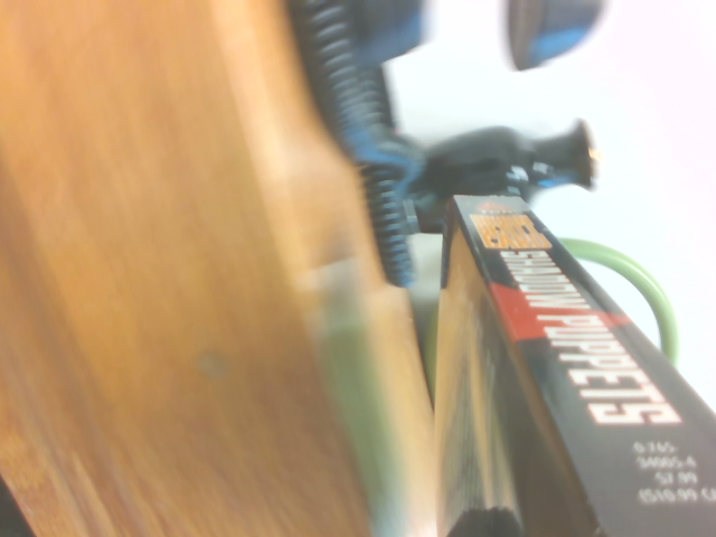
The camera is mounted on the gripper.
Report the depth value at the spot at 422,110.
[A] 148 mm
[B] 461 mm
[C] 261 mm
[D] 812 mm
B
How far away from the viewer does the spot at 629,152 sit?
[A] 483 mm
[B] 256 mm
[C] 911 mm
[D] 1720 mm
A
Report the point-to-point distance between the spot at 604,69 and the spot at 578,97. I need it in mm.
23 mm
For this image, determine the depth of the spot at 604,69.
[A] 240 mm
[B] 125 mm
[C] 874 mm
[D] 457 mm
D
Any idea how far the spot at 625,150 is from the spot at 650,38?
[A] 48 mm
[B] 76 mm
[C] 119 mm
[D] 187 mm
B
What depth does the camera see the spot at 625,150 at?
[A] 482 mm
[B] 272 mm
A
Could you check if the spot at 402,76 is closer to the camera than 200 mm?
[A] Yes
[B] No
B
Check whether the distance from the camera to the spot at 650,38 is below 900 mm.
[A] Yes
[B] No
A
